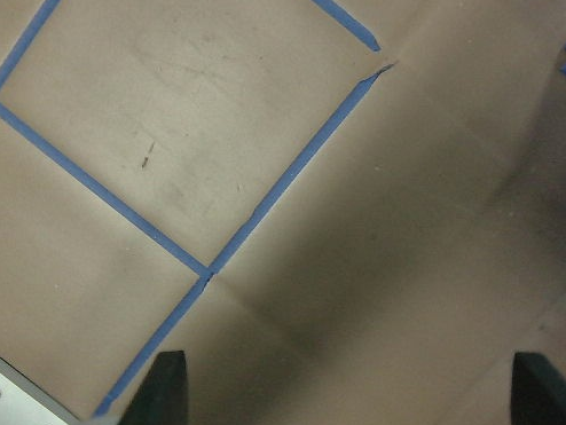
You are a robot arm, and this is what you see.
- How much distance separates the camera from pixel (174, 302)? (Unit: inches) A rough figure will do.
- 19in.
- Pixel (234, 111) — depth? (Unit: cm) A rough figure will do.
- 43cm.
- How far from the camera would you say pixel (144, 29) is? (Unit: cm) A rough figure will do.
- 43cm.
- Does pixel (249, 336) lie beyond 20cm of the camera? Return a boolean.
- True
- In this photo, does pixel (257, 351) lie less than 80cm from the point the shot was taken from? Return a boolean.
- True
